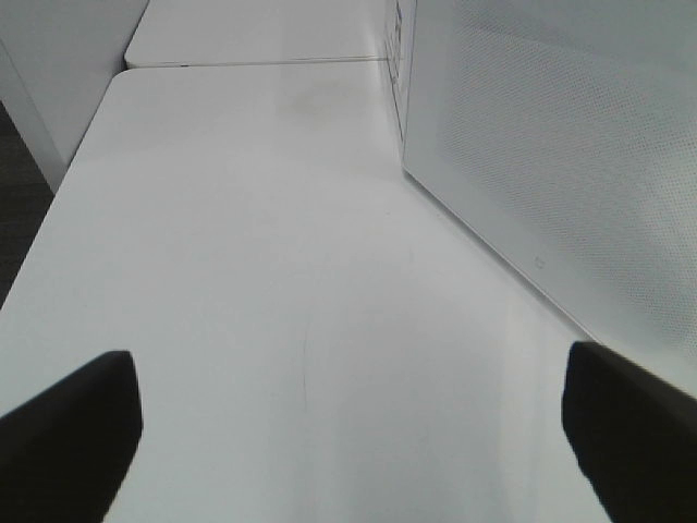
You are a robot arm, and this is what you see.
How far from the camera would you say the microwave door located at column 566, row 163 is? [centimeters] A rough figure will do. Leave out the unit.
36
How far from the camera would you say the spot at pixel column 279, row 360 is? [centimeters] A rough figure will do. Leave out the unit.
41
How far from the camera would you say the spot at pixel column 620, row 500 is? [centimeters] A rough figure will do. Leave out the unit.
10
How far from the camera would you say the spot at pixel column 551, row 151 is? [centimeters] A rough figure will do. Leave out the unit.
37
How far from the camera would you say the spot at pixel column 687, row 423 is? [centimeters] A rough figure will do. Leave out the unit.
8
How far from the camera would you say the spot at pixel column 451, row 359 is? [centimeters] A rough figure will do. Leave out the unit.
40
